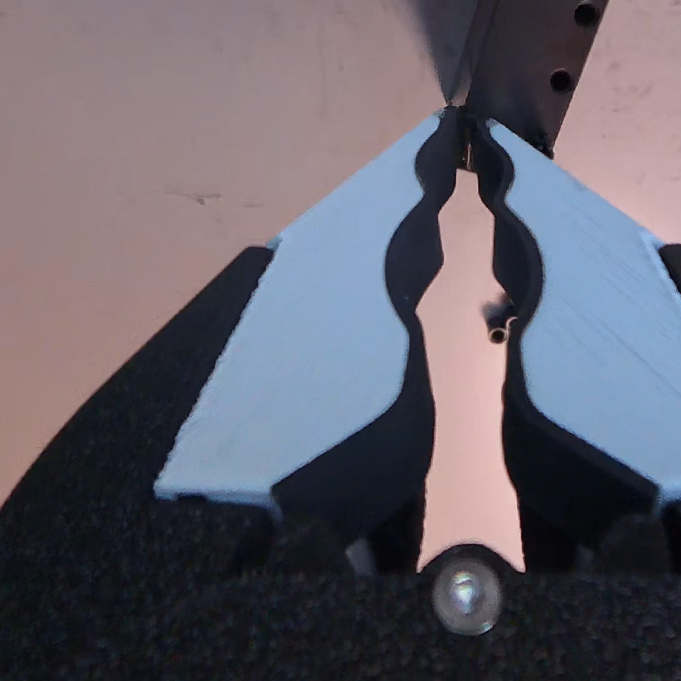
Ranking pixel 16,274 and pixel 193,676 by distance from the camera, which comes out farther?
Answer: pixel 16,274
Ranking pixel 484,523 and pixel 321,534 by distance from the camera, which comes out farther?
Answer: pixel 484,523
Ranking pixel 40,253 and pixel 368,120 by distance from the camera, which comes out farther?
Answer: pixel 40,253
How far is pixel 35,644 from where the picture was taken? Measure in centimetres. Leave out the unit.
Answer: 6.6
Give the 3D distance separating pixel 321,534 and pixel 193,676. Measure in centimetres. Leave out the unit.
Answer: 1.4
